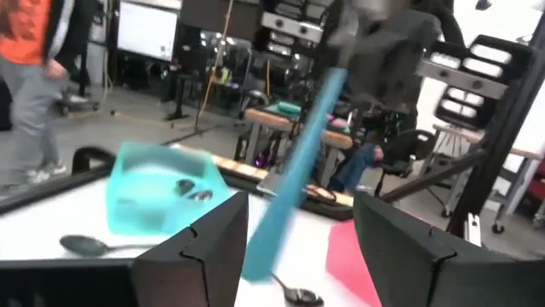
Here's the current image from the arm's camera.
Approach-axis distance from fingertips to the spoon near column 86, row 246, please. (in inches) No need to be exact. 7 inches
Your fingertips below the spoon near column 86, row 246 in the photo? nope
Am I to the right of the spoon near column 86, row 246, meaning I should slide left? yep
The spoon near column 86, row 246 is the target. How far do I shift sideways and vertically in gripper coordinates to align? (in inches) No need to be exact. left by 10 inches and down by 7 inches
